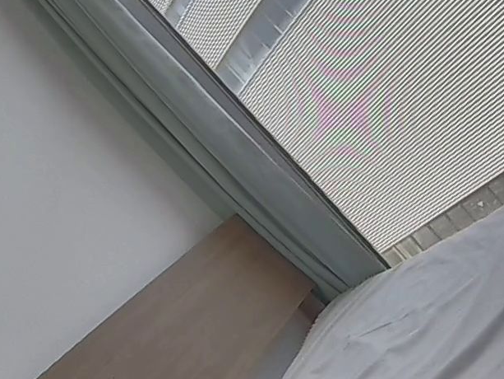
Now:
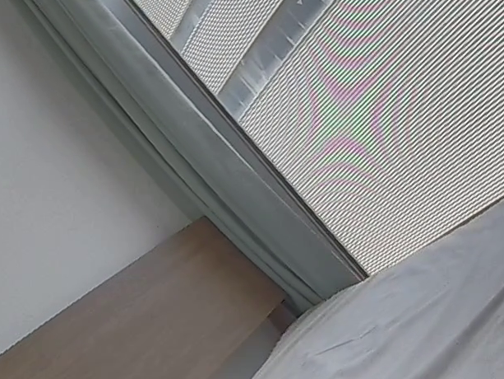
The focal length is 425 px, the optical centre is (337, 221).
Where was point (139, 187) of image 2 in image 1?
[171, 188]
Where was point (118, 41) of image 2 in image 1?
[149, 51]
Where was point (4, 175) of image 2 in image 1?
[45, 182]
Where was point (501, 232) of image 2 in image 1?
out of view
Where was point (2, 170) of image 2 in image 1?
[42, 178]
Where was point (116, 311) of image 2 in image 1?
[166, 306]
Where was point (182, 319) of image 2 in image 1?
[225, 310]
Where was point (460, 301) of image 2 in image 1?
[491, 285]
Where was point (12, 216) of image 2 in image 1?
[57, 222]
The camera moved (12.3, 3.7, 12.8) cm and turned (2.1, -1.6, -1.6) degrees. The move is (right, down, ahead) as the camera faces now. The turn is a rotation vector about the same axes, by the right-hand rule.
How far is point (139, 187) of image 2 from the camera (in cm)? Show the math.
In image 1: (171, 188)
Lens distortion: too large to triangulate
Depth: about 139.3 cm
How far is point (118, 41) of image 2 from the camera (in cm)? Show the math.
In image 1: (149, 51)
Lens distortion: too large to triangulate
Depth: about 121.7 cm
